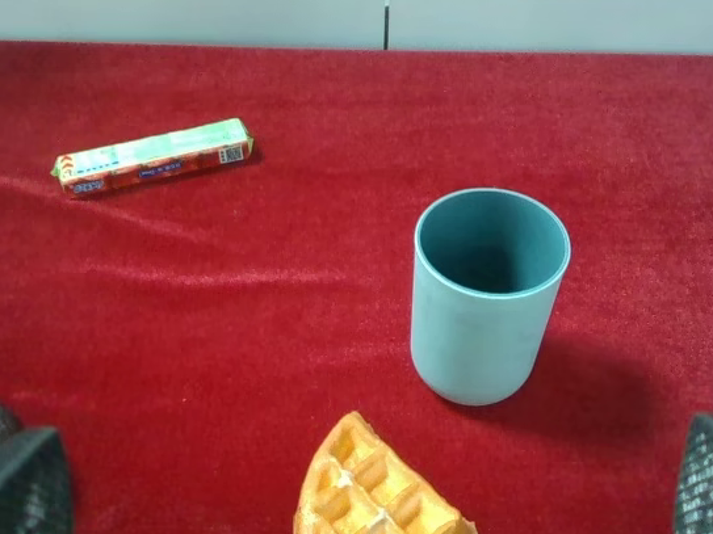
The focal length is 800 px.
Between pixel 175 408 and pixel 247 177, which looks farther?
pixel 247 177

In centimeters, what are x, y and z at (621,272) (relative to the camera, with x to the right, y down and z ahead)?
(16.4, 0.3, 49.9)

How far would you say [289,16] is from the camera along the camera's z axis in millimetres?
665

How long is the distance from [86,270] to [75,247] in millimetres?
23

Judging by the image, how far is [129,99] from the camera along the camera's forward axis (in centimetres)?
62.0

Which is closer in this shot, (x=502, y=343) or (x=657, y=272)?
(x=502, y=343)

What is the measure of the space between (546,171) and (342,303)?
0.611 feet

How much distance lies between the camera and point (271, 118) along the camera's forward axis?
23.74 inches

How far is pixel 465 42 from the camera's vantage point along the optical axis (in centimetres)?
67.2

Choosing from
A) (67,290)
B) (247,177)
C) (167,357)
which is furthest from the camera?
(247,177)

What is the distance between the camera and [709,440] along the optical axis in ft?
0.36

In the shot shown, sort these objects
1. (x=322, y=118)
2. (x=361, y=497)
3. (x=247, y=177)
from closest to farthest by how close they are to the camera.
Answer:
(x=361, y=497) → (x=247, y=177) → (x=322, y=118)

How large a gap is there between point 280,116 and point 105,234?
164 mm

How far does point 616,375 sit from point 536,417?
5.5cm

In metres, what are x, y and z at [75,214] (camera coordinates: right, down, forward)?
(-0.187, -0.035, 0.533)

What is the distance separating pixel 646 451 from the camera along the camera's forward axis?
41.7cm

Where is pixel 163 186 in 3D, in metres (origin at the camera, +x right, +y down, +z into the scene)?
(-0.133, -0.055, 0.551)

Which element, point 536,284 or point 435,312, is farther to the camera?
point 536,284

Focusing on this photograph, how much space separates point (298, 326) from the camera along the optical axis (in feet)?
1.55

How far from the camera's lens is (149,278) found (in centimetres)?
49.6

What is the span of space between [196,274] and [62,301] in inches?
3.16

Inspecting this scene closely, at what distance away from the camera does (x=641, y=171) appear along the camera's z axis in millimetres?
563

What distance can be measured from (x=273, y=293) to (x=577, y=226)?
0.668 ft
